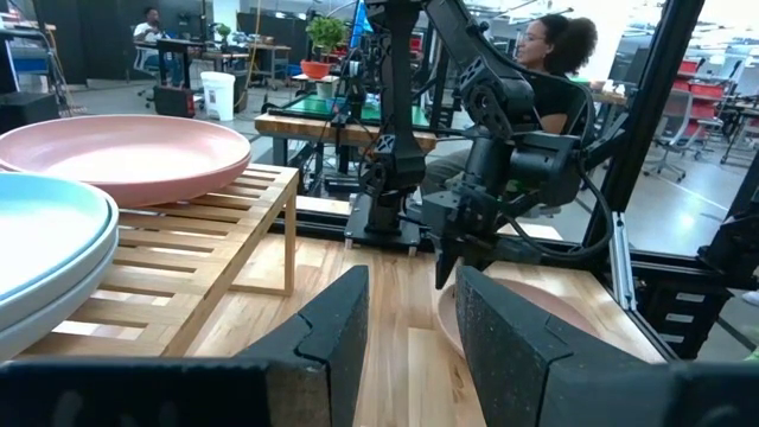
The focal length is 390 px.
Q1. To push the blue plate @ (53, 209) off the farther of the photo's left and right edges, which side of it do I poke, right or left?
A1. left

Q2. To get the blue plate @ (53, 209) out of the picture by the shortest sideways route, do I slide it left or right?
A2. left

